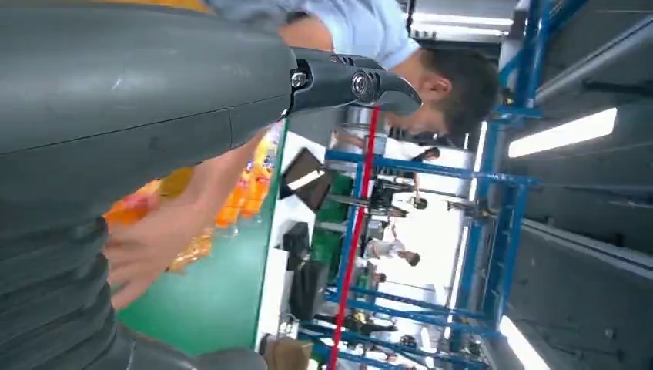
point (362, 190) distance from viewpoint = 7.5 feet
